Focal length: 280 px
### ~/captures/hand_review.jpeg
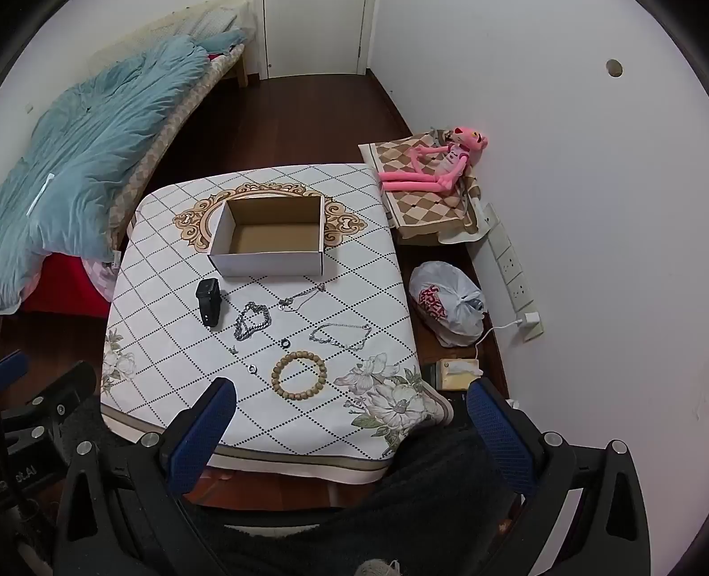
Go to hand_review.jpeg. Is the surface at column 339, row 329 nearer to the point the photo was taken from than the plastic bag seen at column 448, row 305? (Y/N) Y
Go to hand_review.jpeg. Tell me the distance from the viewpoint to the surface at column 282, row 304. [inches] 16.7
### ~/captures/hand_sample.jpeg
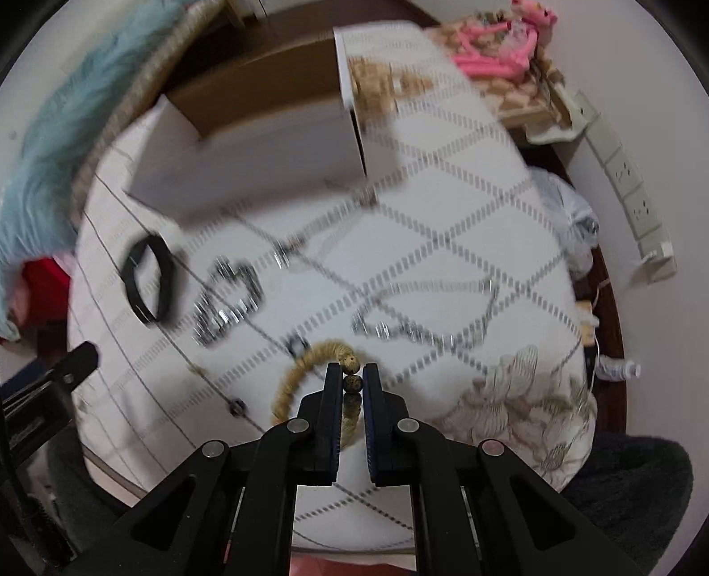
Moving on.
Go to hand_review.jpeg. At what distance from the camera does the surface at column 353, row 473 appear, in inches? 13.1
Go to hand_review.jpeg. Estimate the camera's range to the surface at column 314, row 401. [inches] 14.3
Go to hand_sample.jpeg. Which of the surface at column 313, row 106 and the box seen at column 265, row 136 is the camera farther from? surface at column 313, row 106
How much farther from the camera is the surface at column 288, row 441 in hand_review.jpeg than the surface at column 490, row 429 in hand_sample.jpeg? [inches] 7.6
